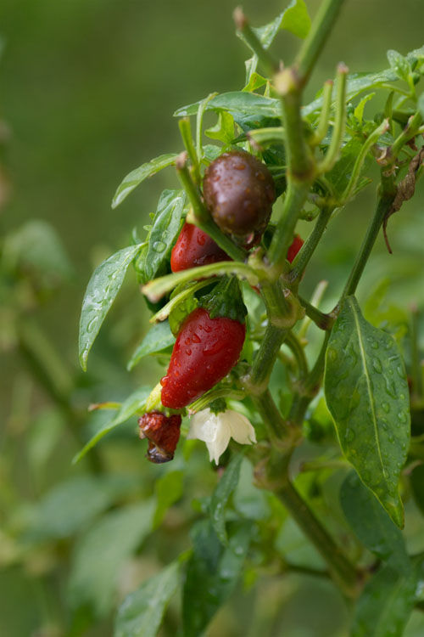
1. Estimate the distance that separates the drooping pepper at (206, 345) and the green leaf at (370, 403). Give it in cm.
3.7 centimetres
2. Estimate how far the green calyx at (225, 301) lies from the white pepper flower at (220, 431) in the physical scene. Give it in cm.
3.5 centimetres
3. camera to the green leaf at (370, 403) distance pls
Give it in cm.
23.0 centimetres
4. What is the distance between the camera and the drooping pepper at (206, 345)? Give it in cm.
23.8 centimetres
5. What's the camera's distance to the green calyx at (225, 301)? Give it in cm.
23.9 centimetres
